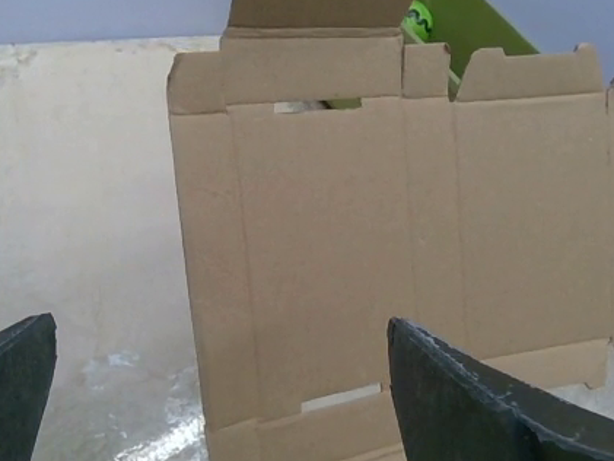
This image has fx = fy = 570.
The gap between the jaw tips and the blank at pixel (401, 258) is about 0.123 metres.
